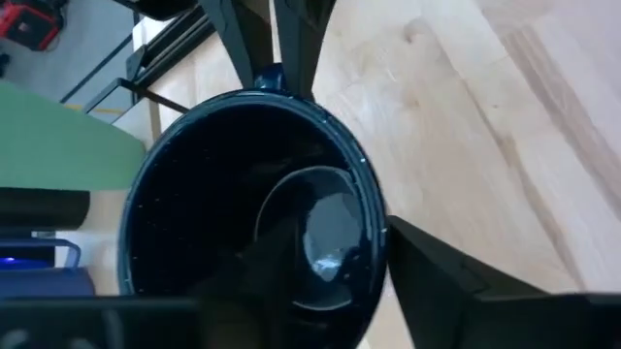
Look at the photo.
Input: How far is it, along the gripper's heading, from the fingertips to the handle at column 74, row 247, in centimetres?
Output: The forward offset of the handle at column 74, row 247 from the gripper's fingertips along the gripper's pointing direction is 18.4 centimetres.
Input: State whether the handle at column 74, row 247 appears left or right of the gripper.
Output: The lateral correction needed for the handle at column 74, row 247 is to the left.
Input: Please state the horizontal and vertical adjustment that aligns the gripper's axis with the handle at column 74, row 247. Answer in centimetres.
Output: The sideways and vertical offset from the gripper's axis to the handle at column 74, row 247 is 26.1 centimetres left and 12.5 centimetres down.
